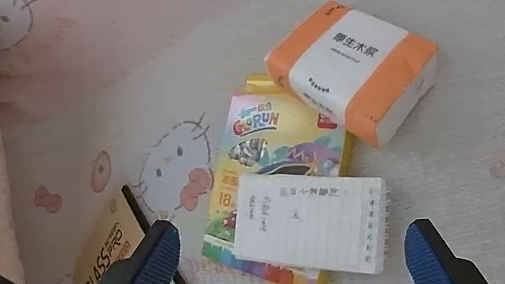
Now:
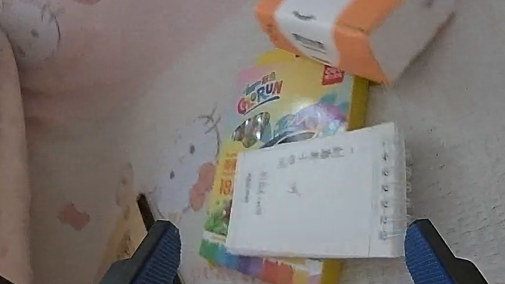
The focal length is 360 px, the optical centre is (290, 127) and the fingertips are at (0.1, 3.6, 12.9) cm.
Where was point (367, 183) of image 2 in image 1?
[357, 220]
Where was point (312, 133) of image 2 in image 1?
[307, 167]
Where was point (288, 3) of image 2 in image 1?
[301, 64]
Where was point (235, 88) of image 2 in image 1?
[226, 105]
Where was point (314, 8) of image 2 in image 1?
[328, 81]
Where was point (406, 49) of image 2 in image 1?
[396, 123]
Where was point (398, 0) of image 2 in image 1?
[400, 90]
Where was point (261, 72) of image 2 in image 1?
[257, 99]
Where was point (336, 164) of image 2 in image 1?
[332, 201]
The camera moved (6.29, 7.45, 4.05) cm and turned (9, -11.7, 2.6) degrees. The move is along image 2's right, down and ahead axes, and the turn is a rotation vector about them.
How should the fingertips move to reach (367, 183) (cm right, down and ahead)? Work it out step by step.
In image 1: (357, 220)
Lens distortion: small
Without the rotation = (357, 220) rotated by (-9, 11.7, -2.6) degrees = (450, 287)
Parallax in y = 287 - 183 = 104 px
Pixels from centre = 287 - 127 = 160 px
Depth = (focal length * move down - pixels from centre * move ahead) / parallax = (360 * 7.45 - 160 * 4.05) / 104 = (2682 - 648) / 104 = 2034 / 104 = 19.6 cm
Right of the camera = (x - centre x) * depth / focal length = (367 - 290) * 19.6 / 360 = 4.2 cm
Down from the camera = (y - centre y) * depth / focal length = (183 - 127) * 19.6 / 360 = 3.0 cm
From the fingertips = (right, down, depth) - fingertips = (4.2, 3.0, 19.6) - (0.1, 3.6, 12.9) = (4.1, -0.6, 6.7) cm
Between the fingers? no
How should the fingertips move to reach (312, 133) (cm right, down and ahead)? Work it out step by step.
In image 1: (307, 167)
Lens distortion: small
Without the rotation = (307, 167) rotated by (-9, 11.7, -2.6) degrees = (388, 226)
Parallax in y = 226 - 133 = 93 px
Pixels from centre = 226 - 127 = 99 px
Depth = (focal length * move down - pixels from centre * move ahead) / parallax = (360 * 7.45 - 99 * 4.05) / 93 = (2682 - 400.95) / 93 = 2281.05 / 93 = 24.5 cm
Right of the camera = (x - centre x) * depth / focal length = (312 - 290) * 24.5 / 360 = 1.5 cm
Down from the camera = (y - centre y) * depth / focal length = (133 - 127) * 24.5 / 360 = 0.4 cm
From the fingertips = (right, down, depth) - fingertips = (1.5, 0.4, 24.5) - (0.1, 3.6, 12.9) = (1.4, -3.2, 11.6) cm
Between the fingers? no
